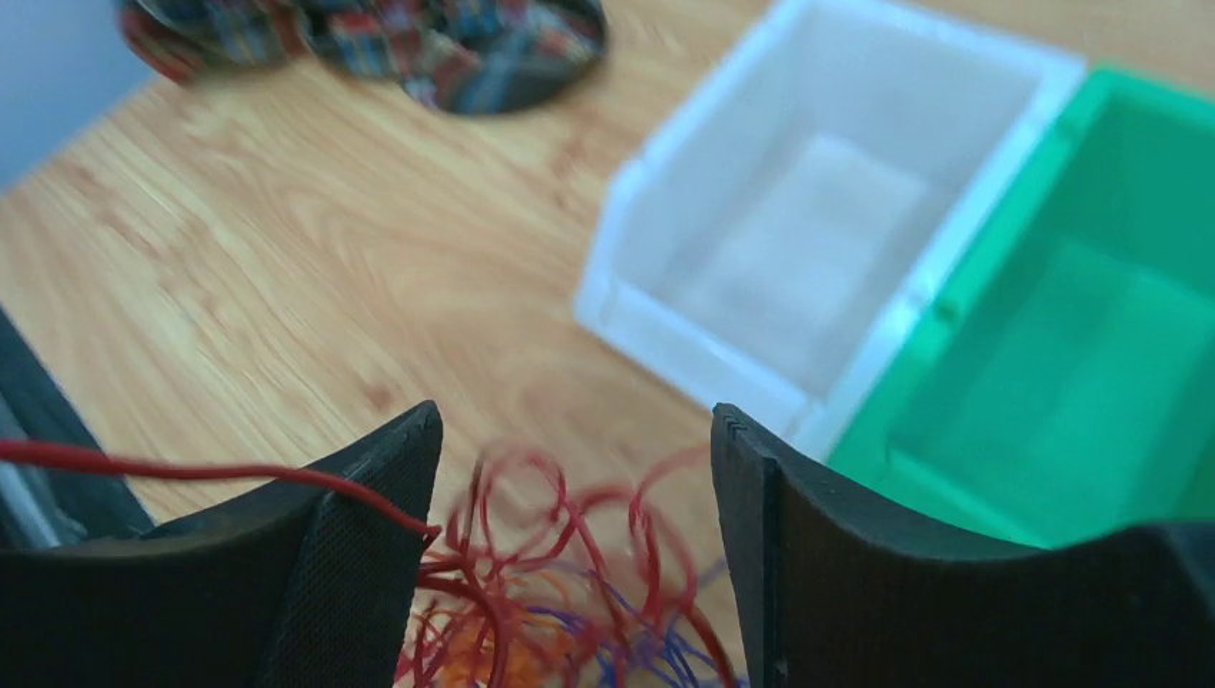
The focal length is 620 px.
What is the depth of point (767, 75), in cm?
27.4
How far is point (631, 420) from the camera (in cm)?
27.9
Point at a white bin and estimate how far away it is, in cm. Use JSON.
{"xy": [803, 199], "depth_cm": 31.2}
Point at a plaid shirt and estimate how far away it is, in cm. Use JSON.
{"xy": [483, 56], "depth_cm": 37.1}
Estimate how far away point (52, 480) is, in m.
0.333
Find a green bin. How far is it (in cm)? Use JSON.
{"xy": [1030, 430], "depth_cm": 24.7}
